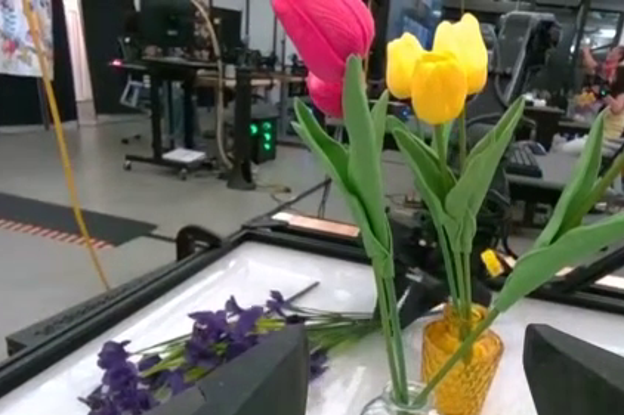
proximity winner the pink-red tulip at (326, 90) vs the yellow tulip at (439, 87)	pink-red tulip
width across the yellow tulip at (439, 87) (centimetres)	3.2
